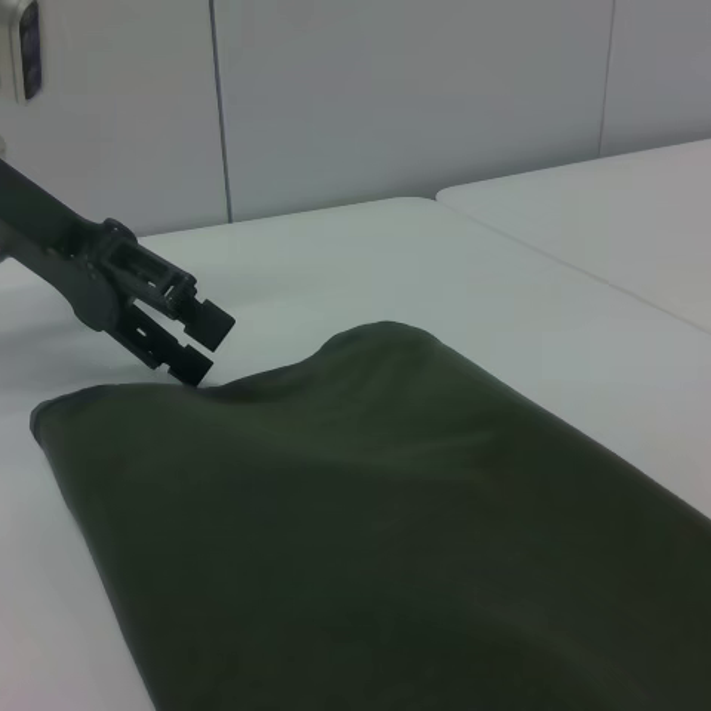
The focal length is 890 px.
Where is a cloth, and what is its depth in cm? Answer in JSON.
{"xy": [396, 519], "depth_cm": 37.9}
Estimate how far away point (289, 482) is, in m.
0.407
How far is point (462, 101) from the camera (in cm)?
82.1
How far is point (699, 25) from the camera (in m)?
0.872
